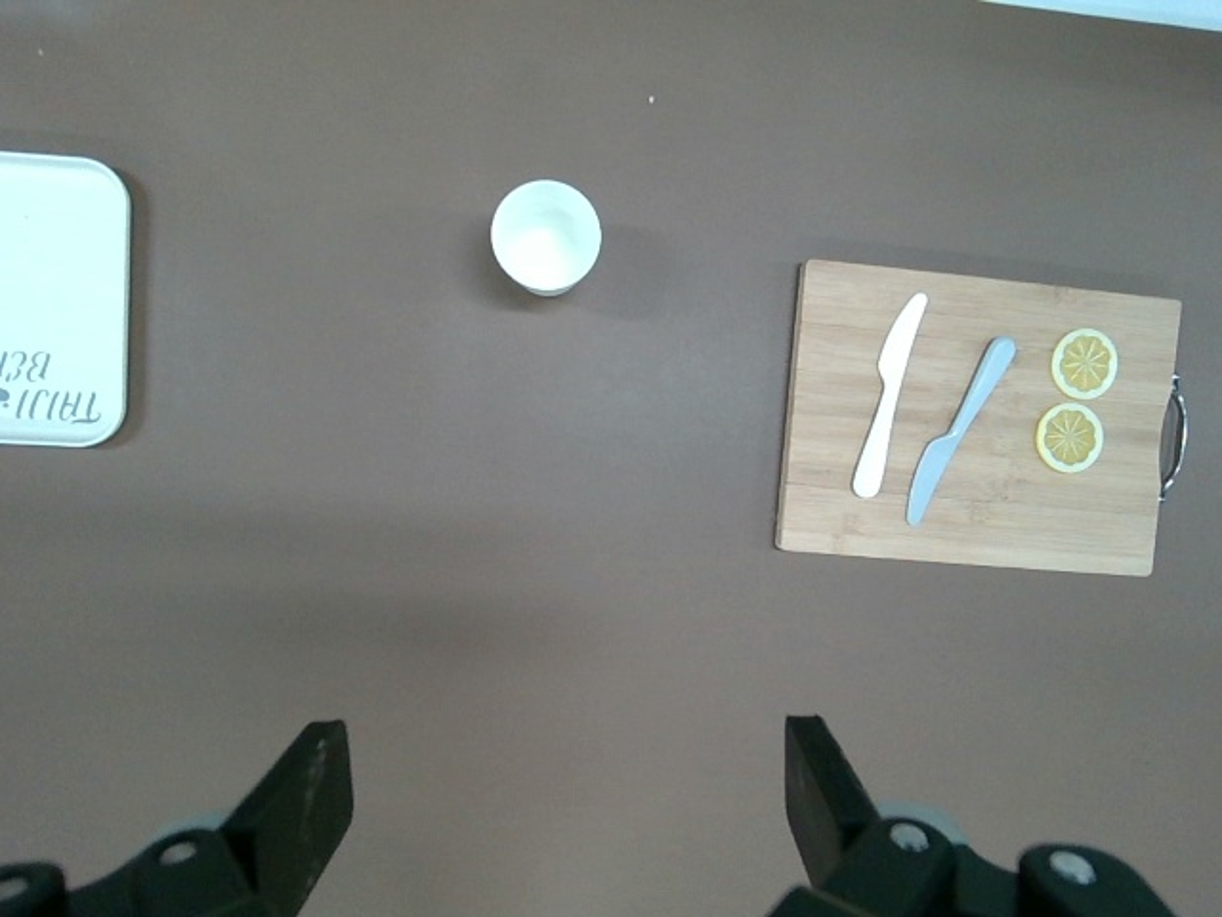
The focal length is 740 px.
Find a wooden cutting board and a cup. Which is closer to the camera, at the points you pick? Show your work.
Wooden cutting board: at (1003, 511), depth ≈ 61.6 cm
Cup: at (545, 224), depth ≈ 53.9 cm
Compare the depths: 53.9 < 61.6
Closer: cup
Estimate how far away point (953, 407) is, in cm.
60.9
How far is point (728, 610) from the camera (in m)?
0.615
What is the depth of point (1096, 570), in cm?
62.6
